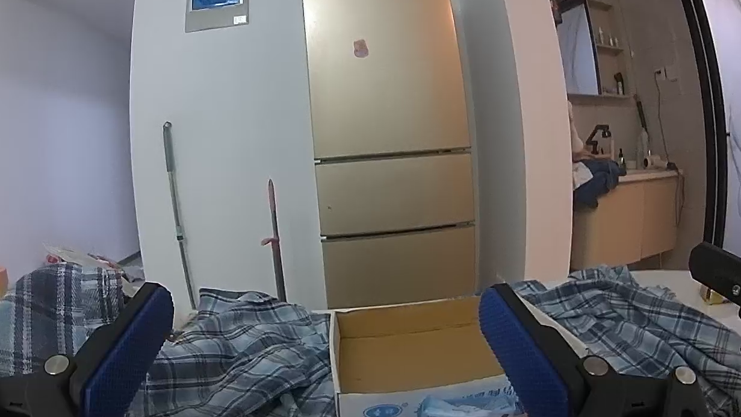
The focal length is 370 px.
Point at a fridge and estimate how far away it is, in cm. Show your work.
Pixel: (388, 104)
Endpoints: (312, 124), (466, 110)
Span in pixels = √((466 − 312)² + (124 − 110)²) = 155 px
Actual span ≈ 52.0 cm
Depth = focal length × actual span / span in pixels = 370 × 52.0 / 155 = 124.1 cm
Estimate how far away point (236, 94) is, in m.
1.69
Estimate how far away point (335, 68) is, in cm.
117.0
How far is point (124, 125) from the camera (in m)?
3.55
